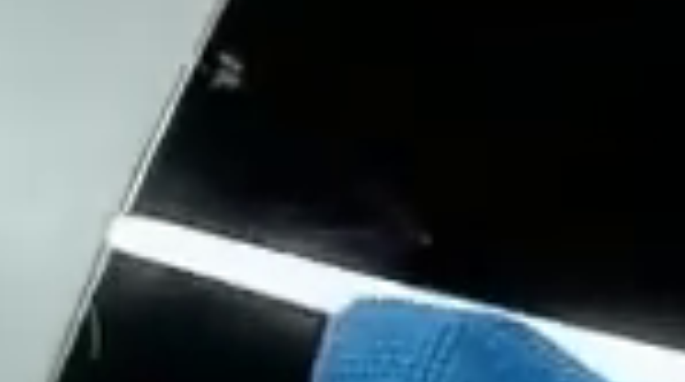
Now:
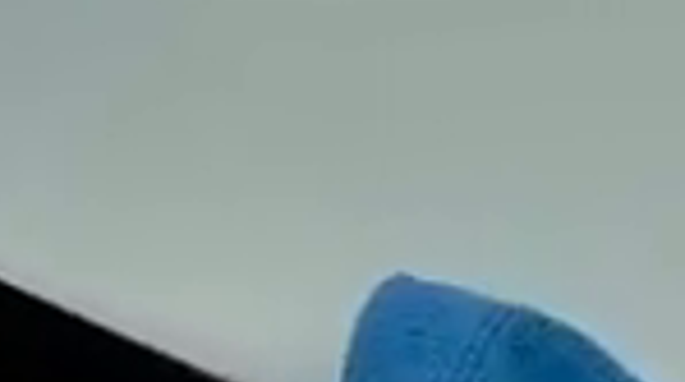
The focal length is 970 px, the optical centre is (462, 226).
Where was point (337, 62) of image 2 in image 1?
out of view
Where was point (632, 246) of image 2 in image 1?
out of view
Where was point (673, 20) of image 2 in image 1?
out of view
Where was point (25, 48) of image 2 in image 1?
out of view
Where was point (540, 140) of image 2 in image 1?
out of view
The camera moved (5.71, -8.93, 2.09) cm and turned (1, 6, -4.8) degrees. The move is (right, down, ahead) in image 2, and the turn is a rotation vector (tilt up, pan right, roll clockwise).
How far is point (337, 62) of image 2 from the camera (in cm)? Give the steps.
Match in image 1: out of view, so can't triangulate
Estimated depth: about 19.6 cm
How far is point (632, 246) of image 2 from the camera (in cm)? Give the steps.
Match in image 1: out of view, so can't triangulate
Estimated depth: about 15.8 cm
